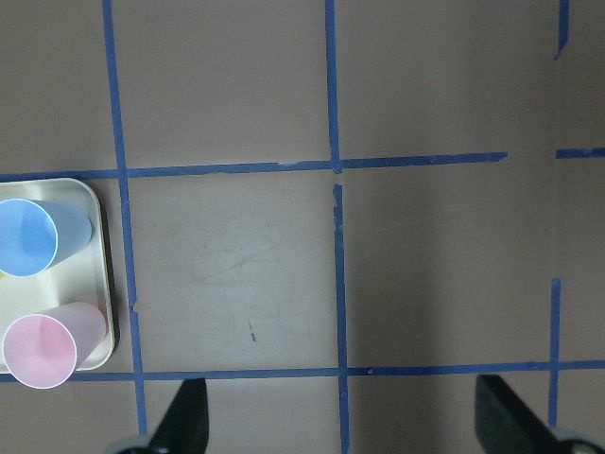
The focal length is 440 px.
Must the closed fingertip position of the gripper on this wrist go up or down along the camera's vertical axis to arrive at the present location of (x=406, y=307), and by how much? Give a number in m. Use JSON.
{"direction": "down", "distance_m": 0.032}

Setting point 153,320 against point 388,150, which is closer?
point 388,150

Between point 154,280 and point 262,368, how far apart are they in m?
0.161

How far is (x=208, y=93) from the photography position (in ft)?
1.561

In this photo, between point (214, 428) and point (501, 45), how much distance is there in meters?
0.537

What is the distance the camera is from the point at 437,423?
0.512 metres

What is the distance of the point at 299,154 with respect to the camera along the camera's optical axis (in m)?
0.481

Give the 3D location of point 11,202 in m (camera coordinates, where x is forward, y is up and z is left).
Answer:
(0.424, 0.025, 0.285)

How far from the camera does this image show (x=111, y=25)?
471 mm

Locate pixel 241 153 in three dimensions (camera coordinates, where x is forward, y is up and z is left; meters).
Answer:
(0.483, 0.083, 0.070)

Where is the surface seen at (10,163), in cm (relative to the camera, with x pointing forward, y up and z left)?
(49.2, 7.4, 33.2)

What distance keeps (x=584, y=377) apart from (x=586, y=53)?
14.11 inches

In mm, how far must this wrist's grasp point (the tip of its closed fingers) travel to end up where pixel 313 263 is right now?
335

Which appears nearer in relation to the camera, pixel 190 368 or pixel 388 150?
pixel 388 150

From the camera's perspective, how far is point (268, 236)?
492 mm

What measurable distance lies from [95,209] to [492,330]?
468 millimetres

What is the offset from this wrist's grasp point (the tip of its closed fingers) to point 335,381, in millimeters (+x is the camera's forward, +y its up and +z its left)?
(350, -120, -22)

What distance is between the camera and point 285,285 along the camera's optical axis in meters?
0.498

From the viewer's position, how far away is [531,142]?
471 millimetres

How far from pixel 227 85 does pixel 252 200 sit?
127 millimetres

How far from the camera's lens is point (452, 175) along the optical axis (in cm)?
47.8

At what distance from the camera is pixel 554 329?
0.494 metres

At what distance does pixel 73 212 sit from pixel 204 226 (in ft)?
0.451

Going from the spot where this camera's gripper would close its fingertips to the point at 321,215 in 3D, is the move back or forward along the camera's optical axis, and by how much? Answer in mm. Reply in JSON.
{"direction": "forward", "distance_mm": 327}
